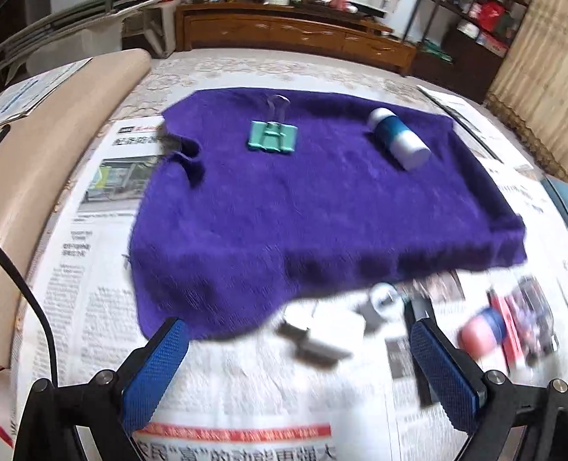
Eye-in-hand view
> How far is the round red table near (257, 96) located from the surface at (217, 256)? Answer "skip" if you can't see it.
skip
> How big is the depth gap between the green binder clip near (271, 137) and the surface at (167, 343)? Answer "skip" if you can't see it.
~154mm
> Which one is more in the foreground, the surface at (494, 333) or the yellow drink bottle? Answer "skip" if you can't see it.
skip
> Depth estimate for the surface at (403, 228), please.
~214mm
